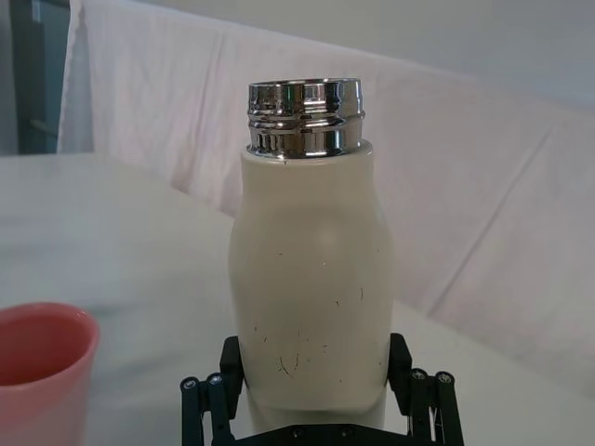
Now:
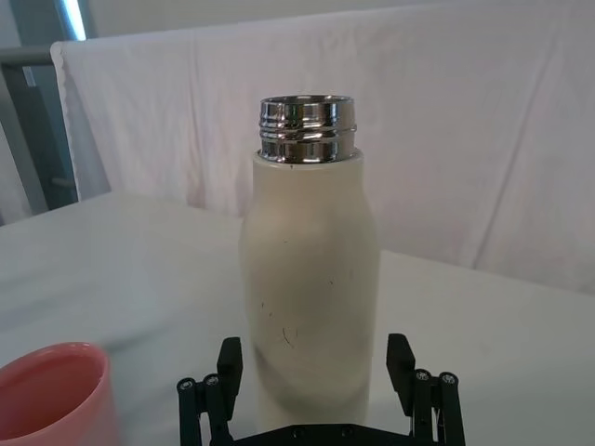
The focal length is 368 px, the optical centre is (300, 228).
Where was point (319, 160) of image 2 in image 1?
moved
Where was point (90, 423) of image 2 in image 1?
[77, 387]
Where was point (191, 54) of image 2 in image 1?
[217, 44]
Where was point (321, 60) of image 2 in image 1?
hidden
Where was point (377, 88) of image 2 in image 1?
[385, 131]
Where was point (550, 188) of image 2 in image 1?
[511, 260]
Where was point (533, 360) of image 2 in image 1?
[465, 408]
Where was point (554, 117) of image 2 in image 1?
[529, 201]
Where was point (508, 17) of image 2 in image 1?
[512, 105]
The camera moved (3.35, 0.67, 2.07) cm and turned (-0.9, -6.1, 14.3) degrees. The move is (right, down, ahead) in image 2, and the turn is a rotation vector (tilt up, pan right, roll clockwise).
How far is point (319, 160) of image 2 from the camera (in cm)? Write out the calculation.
In image 1: it moved, so can't triangulate
Depth by eye ≈ 13.3 cm
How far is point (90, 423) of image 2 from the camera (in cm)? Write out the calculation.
In image 1: (77, 387)
Lens distortion: small
Corrected for the turn = (77, 387) rotated by (0.9, 6.1, -14.3) degrees = (170, 415)
Parallax in x = 170 - 90 = 80 px
Pixels from centre = 170 - 300 = -130 px
Depth = (focal length · move right - pixels from centre · move ahead) / parallax = (368 · 3.35 - (-130) · 2.07) / 80 = (1232.8 - (-269.1)) / 80 = 1501.9 / 80 = 18.8 cm
